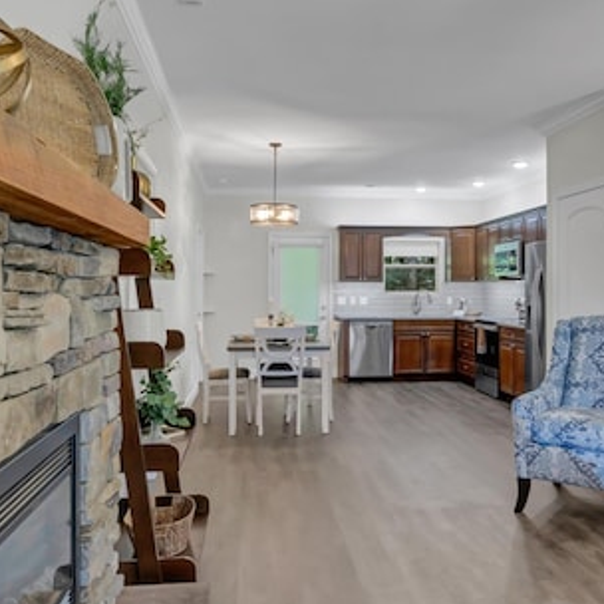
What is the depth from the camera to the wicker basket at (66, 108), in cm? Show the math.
Opposite edges: (15, 29), (112, 185)
Real span across the view ~ 38.6 cm
Span in pixels = sqrt((112 - 15)**2 + (185 - 29)**2) = 184 px
Focal length ~ 650 px
Distance = focal length * real span / span in pixels = 650 * 38.6 / 184 = 136.4 cm
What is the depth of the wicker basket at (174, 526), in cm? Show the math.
Opposite edges: (174, 495), (174, 557)
Real span across the view ~ 26.9 cm
Span in pixels = 557 - 495 = 62 px
Distance = focal length * real span / span in pixels = 650 * 26.9 / 62 = 282.0 cm
